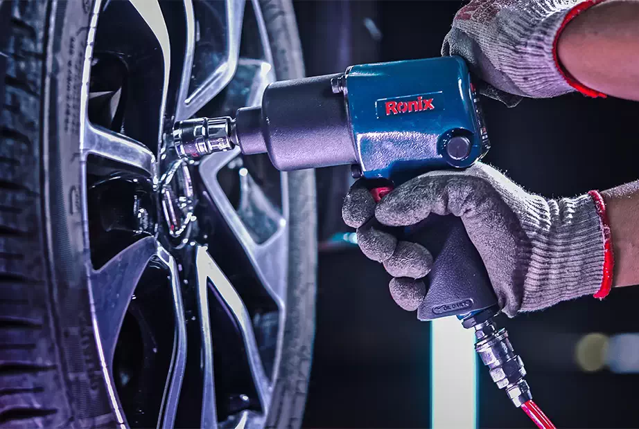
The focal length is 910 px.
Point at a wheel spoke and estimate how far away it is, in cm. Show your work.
Location: (241, 320)
Opposite edges: (202, 247), (267, 409)
Size in pixels = √((267 - 202)² + (409 - 247)²) = 175 px
True size ≈ 16.2 cm
Depth = focal length · true size / size in pixels = 910 · 16.2 / 175 = 84.2 cm
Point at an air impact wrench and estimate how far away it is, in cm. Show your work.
Location: (391, 153)
Opposite edges: (300, 79), (530, 397)
Size in pixels = √((530 - 300)² + (397 - 79)²) = 392 px
True size ≈ 27.3 cm
Depth = focal length · true size / size in pixels = 910 · 27.3 / 392 = 63.4 cm
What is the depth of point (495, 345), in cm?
66.0
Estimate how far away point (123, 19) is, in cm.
65.5
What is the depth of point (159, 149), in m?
0.70
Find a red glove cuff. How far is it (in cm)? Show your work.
Location: (607, 246)
Opposite edges: (600, 194), (607, 295)
Size in pixels = √((607 - 600)² + (295 - 194)²) = 101 px
True size ≈ 7.4 cm
Depth = focal length · true size / size in pixels = 910 · 7.4 / 101 = 66.7 cm
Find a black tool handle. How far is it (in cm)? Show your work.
Location: (448, 266)
Opposite edges: (382, 180), (474, 310)
Size in pixels = √((474 - 382)² + (310 - 180)²) = 159 px
True size ≈ 11.4 cm
Depth = focal length · true size / size in pixels = 910 · 11.4 / 159 = 65.2 cm
